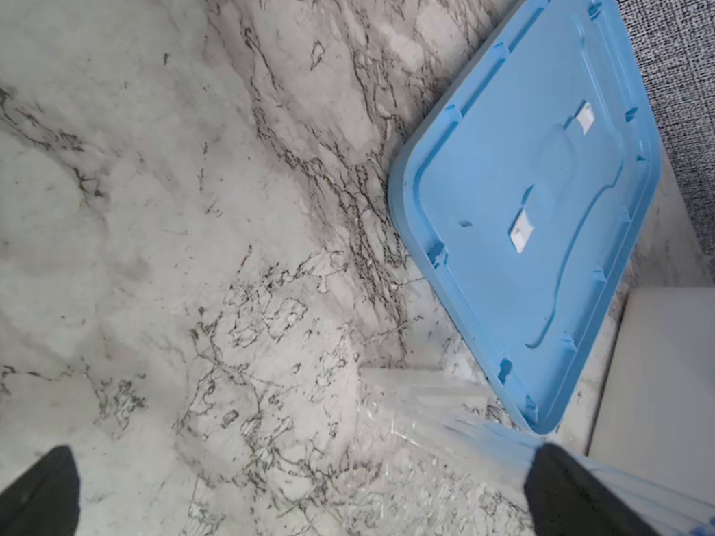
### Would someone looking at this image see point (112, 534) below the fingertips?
Yes

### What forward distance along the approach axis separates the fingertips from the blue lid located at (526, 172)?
264 millimeters

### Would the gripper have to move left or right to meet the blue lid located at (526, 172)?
Right

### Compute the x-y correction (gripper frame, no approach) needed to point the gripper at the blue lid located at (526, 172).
Right: 176 millimeters / down: 46 millimeters

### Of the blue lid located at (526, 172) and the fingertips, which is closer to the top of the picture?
The blue lid located at (526, 172)

